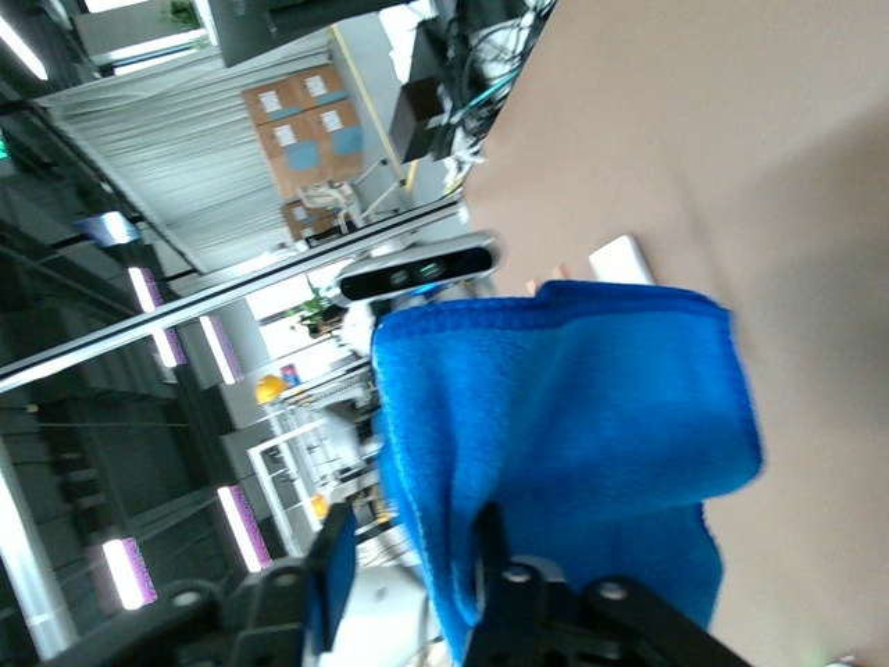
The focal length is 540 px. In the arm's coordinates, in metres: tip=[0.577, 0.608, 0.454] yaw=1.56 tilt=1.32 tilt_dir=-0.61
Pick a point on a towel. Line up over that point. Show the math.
Towel: at (584, 418)
Spot straight below the gripper: (412, 531)
Gap right in the image ≈ -0.005 m, ignoring height (the point only appears right of the landing spot because of the viewpoint)
Gap up in the image ≈ 0.015 m
Image right, in the arm's axes = (cos(yaw), sin(yaw)) = (cos(1.56), sin(1.56)) = (0.011, 1.000)
Image up, in the arm's axes = (-sin(yaw), cos(yaw)) = (-1.000, 0.011)
Move = gap right × image right + gap up × image up = -0.005 × (0.011, 1.000) + 0.015 × (-1.000, 0.011) = (-0.015, -0.005) m
Goal = tip + move = (0.577, 0.608) + (-0.015, -0.005) = (0.562, 0.603) m
Distance to move = √((-0.015)² + (-0.005)²) = 0.016 m
Lined up already (within 0.02 m)? 0.016 < 0.02, so yes
